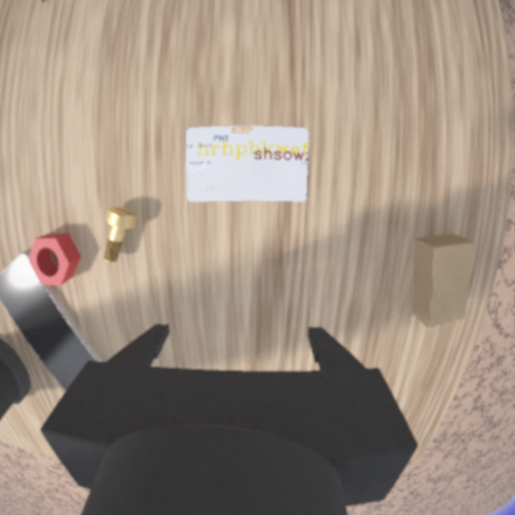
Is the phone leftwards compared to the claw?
yes
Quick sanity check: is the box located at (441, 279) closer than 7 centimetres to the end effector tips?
no
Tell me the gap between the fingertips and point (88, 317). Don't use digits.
sixteen centimetres
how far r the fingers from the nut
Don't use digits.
eighteen centimetres
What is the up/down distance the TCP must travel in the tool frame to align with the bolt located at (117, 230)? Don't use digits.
up: five centimetres
